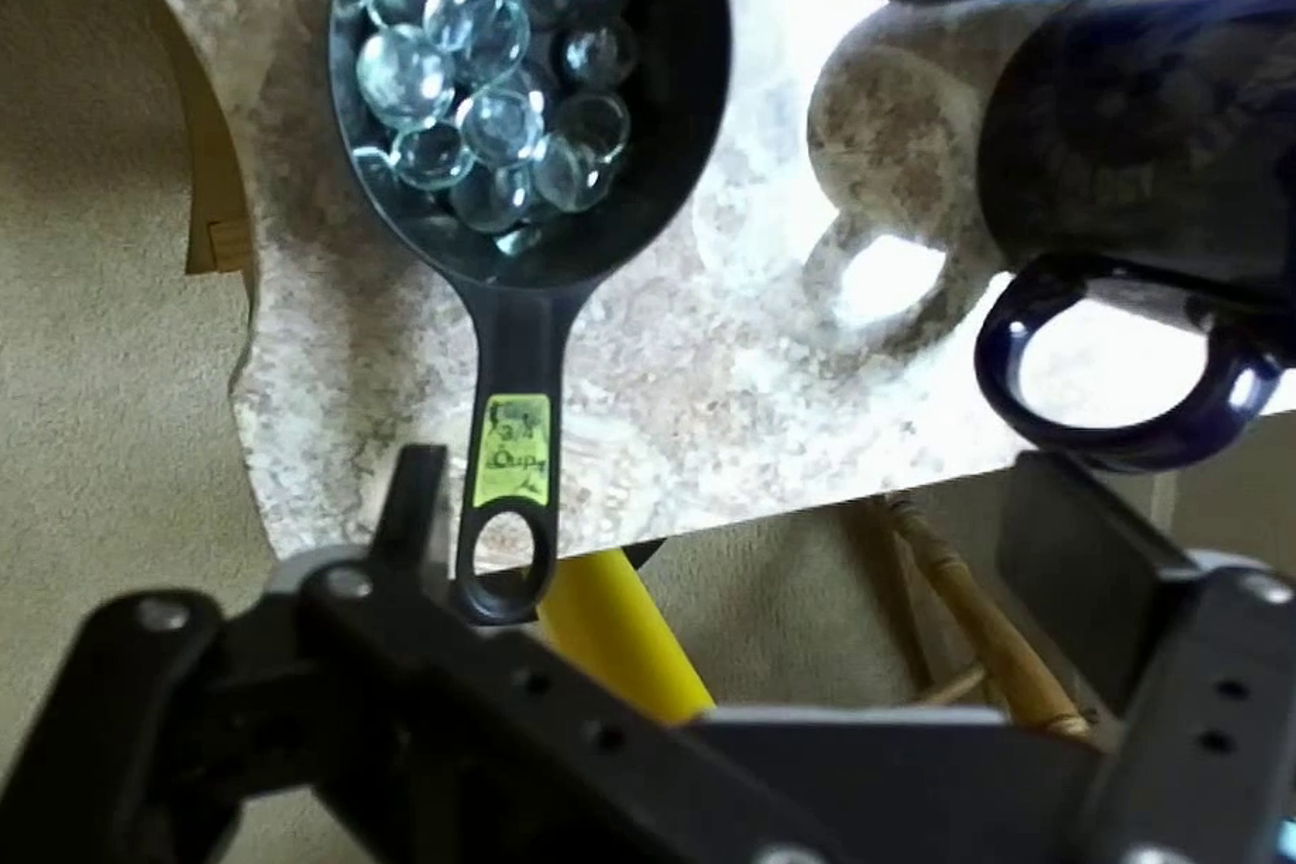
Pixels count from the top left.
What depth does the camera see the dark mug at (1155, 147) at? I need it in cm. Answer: 21.5 cm.
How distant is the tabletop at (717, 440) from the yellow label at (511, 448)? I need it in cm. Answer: 7.7 cm.
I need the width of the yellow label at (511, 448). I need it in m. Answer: 0.016 m.
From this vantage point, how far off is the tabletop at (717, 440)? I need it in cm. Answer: 28.0 cm.
